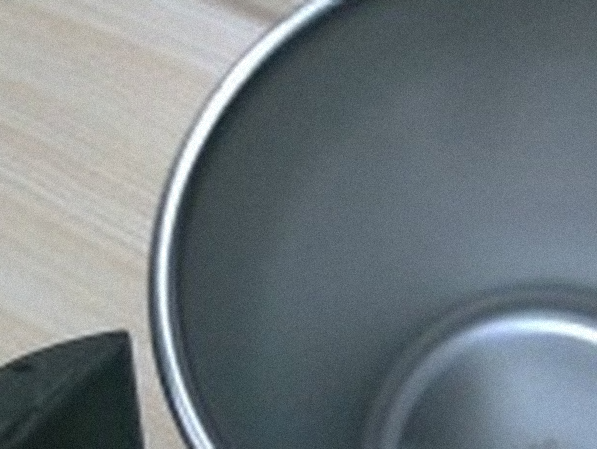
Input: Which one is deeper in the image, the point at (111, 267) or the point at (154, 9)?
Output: the point at (154, 9)
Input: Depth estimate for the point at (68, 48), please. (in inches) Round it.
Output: 10 inches
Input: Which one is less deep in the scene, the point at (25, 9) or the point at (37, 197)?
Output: the point at (37, 197)
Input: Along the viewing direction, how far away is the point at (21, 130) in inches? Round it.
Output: 10 inches
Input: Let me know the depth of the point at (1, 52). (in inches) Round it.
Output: 11 inches
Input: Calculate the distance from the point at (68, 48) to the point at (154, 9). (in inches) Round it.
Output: 1 inch
